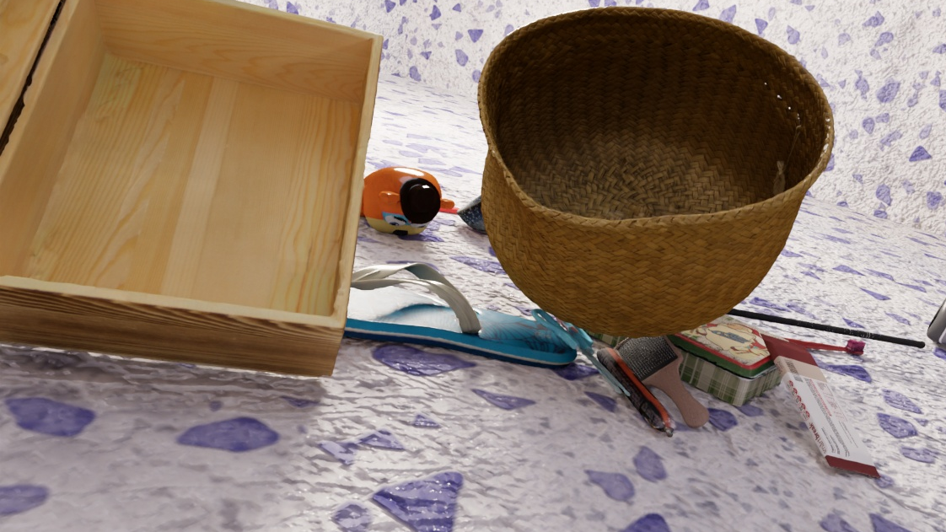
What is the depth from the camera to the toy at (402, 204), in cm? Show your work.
Edges: (361, 203), (454, 203)
True span parallel to the image plane ≈ 12.0 cm
Span in the image = 454 − 361 = 93 px
Focal length ≈ 770 px
Depth = focal length × true span ÷ span in the image = 770 × 12.0 ÷ 93 = 99.4 cm
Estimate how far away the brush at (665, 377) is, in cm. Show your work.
Edges: (628, 338), (705, 423)
True span parallel to the image plane ≈ 10.3 cm
Span in the image = √((705 − 628)² + (423 − 338)²) = 115 px
Depth = focal length × true span ÷ span in the image = 770 × 10.3 ÷ 115 = 69.0 cm
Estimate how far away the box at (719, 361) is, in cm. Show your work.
Edges: (704, 324), (745, 404)
True span parallel to the image plane ≈ 9.2 cm
Span in the image = √((745 − 704)² + (404 − 324)²) = 90 px
Depth = focal length × true span ÷ span in the image = 770 × 9.2 ÷ 90 = 78.7 cm
